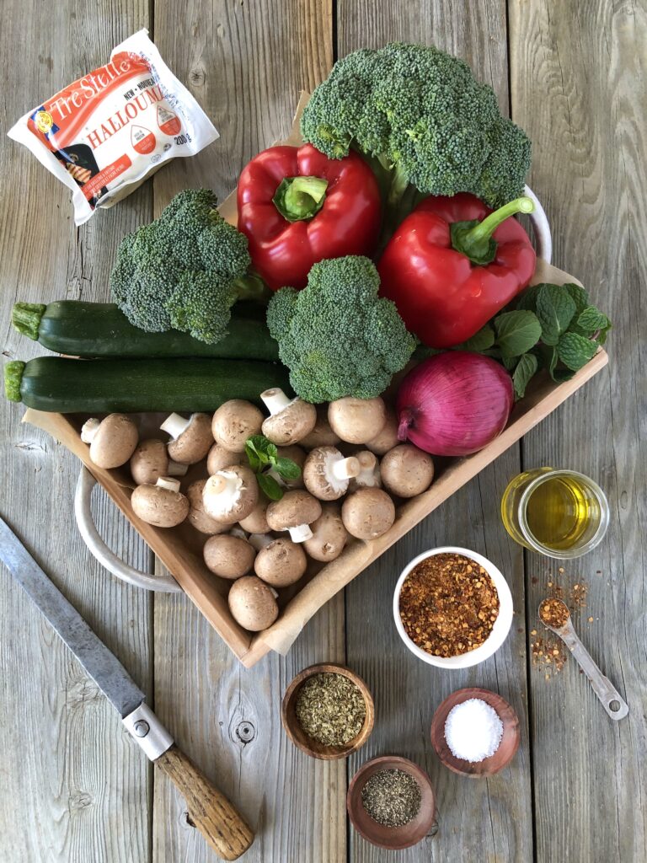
1. What gripper opening do I need for the halloumi cheese package (cm)? Round it.
11cm
2. Before the grasp: does the red bell pepper near (456, 266) fit within a 5cm grip aperture? (yes/no)
no
3. How wide is the white bowl of chili flakes near (452, 608) where the fingers would close on it (cm)? Round it.
8cm
4. Before I do anything, I need to know how wide the mint sprig near (542, 333) is. In cm, please. Round it.
6cm
5. Do you know how wide the green zucchini near (139, 383) is (cm)? Round it.
3cm
6. Work out how far the halloumi cheese package near (115, 127) is from the broccoli crown near (420, 121). In cm, please. Round it.
22cm
7. What's the overall length of the green zucchini near (139, 383) (cm)? Round it.
18cm
